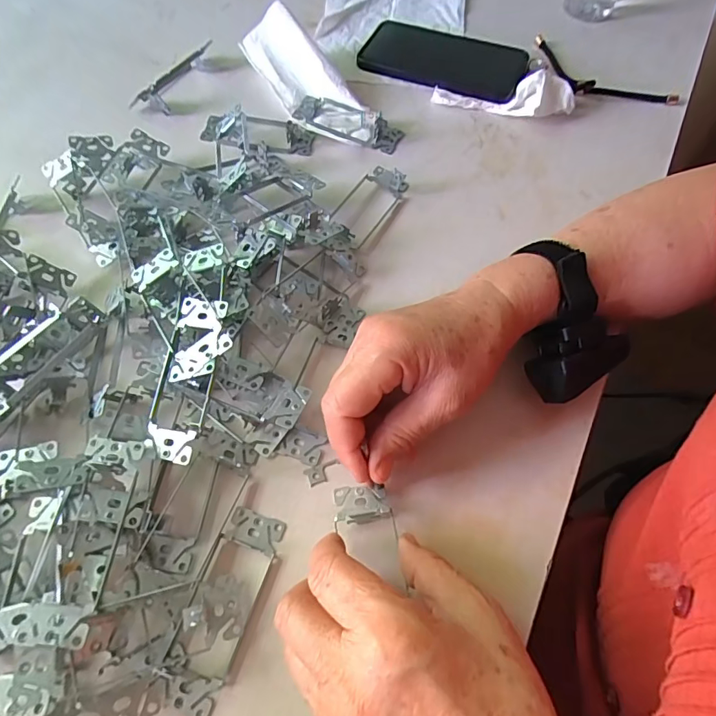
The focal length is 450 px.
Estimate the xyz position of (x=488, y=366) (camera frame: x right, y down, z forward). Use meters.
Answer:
(0.074, 0.005, 0.256)

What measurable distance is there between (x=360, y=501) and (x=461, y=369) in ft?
0.34

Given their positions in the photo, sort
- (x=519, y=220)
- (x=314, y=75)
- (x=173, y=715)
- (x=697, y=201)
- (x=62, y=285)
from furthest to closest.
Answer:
(x=314, y=75) > (x=519, y=220) > (x=62, y=285) > (x=697, y=201) > (x=173, y=715)

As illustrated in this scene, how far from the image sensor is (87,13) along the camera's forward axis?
1.723ft

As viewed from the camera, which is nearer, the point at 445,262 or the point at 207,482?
the point at 207,482

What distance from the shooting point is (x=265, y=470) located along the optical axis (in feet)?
0.97

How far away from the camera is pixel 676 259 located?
29.7 cm

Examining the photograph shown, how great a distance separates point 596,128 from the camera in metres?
0.43

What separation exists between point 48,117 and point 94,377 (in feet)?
1.01

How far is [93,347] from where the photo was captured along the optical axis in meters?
0.33

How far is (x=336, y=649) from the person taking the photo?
0.19 m

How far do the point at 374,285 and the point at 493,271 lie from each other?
0.10 metres

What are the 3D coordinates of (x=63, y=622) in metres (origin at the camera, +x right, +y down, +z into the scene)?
(-0.148, 0.133, 0.227)

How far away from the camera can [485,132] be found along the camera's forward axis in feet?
1.39

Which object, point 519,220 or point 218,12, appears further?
point 218,12

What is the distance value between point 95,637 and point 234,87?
18.43 inches

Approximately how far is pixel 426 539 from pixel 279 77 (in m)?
0.43

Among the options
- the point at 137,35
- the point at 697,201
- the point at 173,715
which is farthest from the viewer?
the point at 137,35

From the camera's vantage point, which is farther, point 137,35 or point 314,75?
point 137,35

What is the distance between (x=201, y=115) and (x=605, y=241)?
0.38 meters

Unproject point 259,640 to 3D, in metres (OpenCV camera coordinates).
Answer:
(-0.056, 0.161, 0.257)

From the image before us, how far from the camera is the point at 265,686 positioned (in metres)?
0.25

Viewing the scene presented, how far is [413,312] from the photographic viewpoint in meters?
0.26
